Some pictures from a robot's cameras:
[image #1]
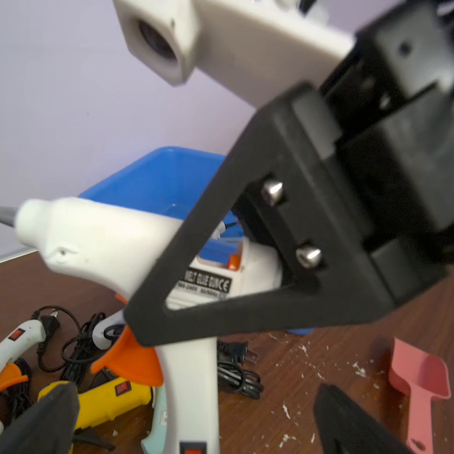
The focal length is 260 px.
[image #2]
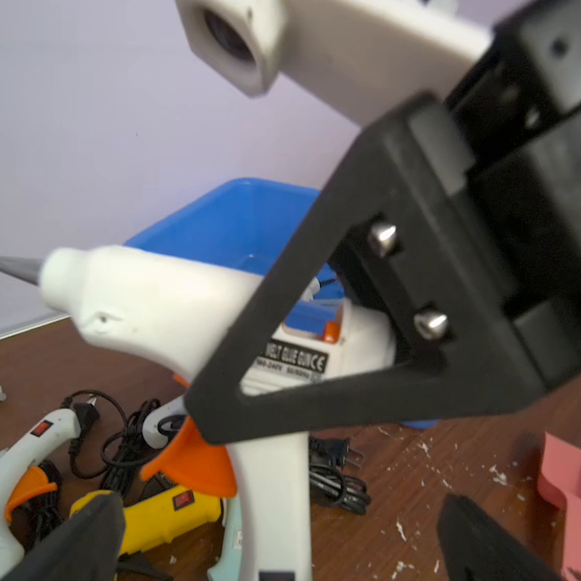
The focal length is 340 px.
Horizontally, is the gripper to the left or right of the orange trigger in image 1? right
